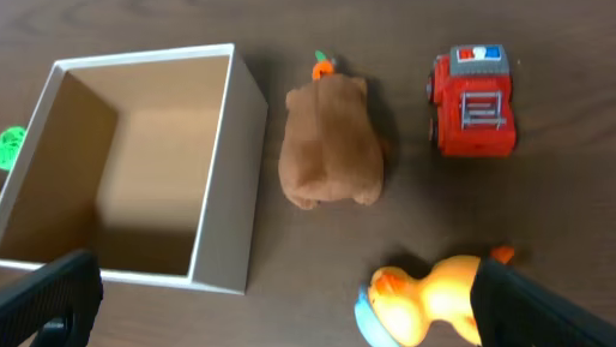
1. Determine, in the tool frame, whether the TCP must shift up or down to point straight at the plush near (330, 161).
Down.
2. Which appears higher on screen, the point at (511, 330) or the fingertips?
The fingertips.
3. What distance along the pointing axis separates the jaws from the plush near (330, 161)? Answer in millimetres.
184 millimetres.
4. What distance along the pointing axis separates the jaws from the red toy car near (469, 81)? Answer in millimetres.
211 millimetres.
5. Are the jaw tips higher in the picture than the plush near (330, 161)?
No.
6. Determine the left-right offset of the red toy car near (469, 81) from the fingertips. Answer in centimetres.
Right 13.9 centimetres.
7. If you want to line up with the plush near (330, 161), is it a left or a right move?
Right.
